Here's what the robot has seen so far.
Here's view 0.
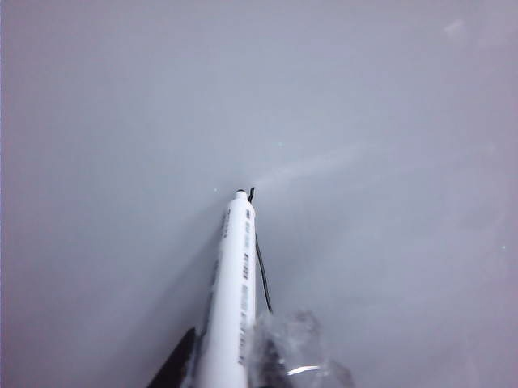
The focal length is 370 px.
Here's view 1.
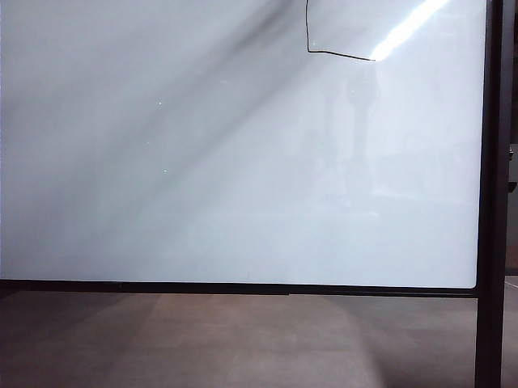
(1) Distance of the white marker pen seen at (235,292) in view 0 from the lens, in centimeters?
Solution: 11.0 centimeters.
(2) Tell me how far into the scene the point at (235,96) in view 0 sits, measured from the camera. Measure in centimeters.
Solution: 17.3 centimeters.
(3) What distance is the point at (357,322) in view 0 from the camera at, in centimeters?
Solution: 19.4 centimeters.
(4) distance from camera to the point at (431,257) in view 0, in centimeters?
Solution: 17.3 centimeters.
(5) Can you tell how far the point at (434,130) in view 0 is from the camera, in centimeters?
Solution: 15.9 centimeters.
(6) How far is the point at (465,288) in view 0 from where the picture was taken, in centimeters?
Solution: 17.3 centimeters.
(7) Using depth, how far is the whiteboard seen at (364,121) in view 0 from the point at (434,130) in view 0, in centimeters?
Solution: 2.9 centimeters.
